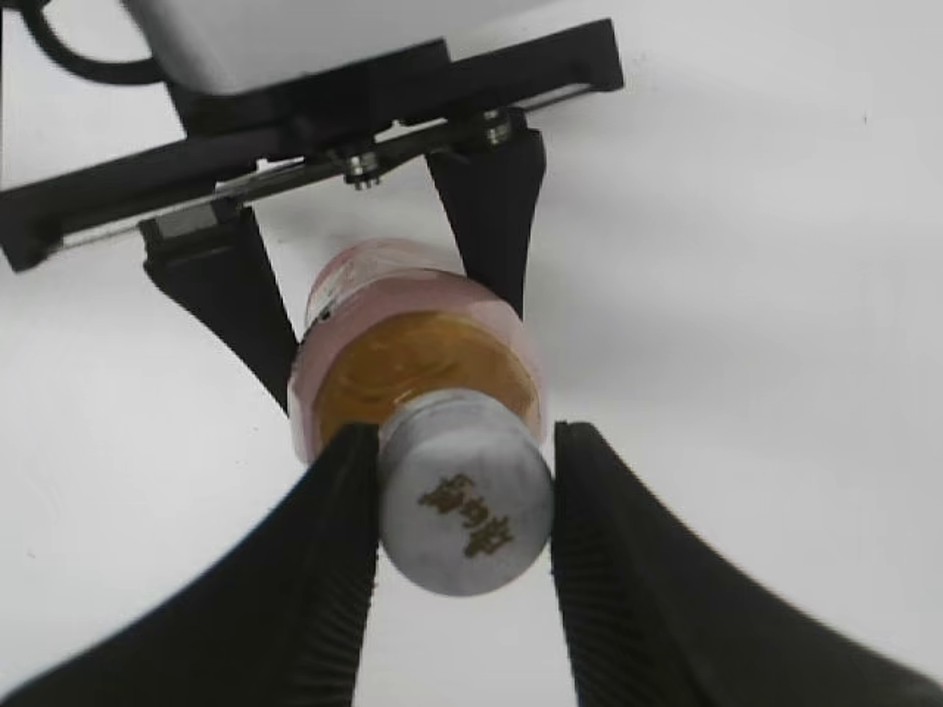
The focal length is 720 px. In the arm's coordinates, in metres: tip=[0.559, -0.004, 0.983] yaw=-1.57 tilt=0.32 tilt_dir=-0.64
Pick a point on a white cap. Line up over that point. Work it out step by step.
White cap: pixel (466, 508)
Spot straight below the gripper: (468, 478)
Offset right in the picture ≈ -0.003 m
Offset up in the picture ≈ 0.000 m
Picture right, in the arm's axes = (cos(yaw), sin(yaw)) = (cos(-1.57), sin(-1.57)) = (0.001, -1.000)
Picture up, in the arm's axes = (-sin(yaw), cos(yaw)) = (1.000, 0.001)
Move = offset right × picture right + offset up × picture up = -0.003 × (0.001, -1.000) + 0.000 × (1.000, 0.001) = (0.000, 0.003) m
Goal = tip + move = (0.559, -0.004) + (0.000, 0.003) = (0.559, -0.001) m
Distance to move = √(0.000² + 0.003²) = 0.003 m
Already lined up (within 0.02 m)? 0.003 < 0.02, so yes
